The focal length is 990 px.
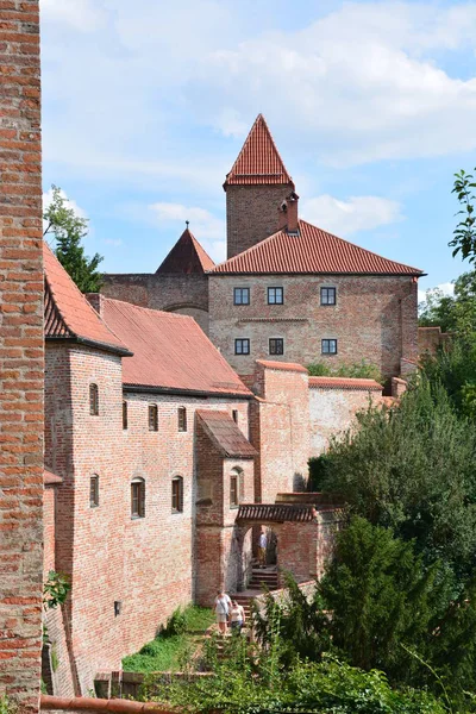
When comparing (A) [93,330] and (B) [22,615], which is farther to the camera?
(A) [93,330]

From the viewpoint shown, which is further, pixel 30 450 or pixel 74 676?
pixel 74 676

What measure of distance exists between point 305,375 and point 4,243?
1188 inches

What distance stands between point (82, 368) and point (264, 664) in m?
10.4

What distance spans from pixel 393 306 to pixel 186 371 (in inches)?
713

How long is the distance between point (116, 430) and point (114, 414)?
0.35 m

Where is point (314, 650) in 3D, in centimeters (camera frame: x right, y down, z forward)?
(127, 484, 1638)

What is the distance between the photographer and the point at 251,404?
109ft

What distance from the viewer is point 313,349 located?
147ft

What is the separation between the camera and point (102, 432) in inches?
843

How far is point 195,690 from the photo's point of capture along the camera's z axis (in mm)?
9203

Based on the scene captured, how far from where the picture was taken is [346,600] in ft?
55.0

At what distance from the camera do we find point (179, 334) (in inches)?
1262

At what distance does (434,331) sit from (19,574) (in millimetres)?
40933

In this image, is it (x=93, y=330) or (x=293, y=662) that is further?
(x=93, y=330)

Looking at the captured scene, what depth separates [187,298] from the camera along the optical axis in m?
44.7

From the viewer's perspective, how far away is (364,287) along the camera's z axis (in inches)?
1783

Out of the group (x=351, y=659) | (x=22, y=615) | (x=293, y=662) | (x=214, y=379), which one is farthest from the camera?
(x=214, y=379)

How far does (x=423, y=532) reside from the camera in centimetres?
2959

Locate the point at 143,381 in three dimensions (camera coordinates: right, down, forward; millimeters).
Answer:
(-2396, 618, 25156)

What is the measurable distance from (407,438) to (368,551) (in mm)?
13295

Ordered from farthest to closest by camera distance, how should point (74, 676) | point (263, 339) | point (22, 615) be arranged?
point (263, 339)
point (74, 676)
point (22, 615)

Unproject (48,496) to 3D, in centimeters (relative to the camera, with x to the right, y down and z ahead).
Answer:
(-365, 269, 1909)
